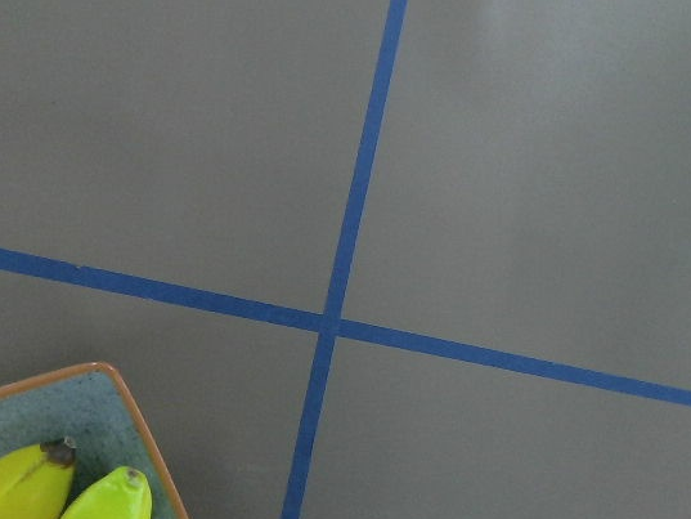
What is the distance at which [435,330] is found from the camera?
0.353 metres

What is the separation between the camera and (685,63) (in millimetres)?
408

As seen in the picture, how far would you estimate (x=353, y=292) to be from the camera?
34.2 cm

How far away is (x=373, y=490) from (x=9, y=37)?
307 millimetres

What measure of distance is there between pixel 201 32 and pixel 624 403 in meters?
0.344

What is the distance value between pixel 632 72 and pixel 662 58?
0.028m

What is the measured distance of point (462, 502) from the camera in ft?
1.156

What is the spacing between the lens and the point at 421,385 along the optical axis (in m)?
0.350

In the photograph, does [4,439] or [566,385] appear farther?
[566,385]

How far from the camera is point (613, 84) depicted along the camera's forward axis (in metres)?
0.392

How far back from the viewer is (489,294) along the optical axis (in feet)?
1.191

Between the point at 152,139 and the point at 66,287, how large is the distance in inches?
3.44

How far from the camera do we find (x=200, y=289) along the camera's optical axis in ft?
1.057

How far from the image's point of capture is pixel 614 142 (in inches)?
15.37

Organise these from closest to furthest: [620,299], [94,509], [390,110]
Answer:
[94,509] → [390,110] → [620,299]

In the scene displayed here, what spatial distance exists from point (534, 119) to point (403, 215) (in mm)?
110

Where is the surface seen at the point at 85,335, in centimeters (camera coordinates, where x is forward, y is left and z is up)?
(30.8, 13.1, -3.8)

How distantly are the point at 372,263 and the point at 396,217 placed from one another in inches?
1.23

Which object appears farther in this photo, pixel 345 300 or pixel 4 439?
pixel 345 300

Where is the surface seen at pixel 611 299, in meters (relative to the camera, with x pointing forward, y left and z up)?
(0.384, -0.174, -0.026)

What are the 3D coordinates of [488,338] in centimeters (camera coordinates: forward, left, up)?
(36.1, -8.7, -4.8)

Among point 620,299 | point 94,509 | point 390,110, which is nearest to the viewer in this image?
point 94,509

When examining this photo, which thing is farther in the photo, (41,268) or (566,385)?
(566,385)
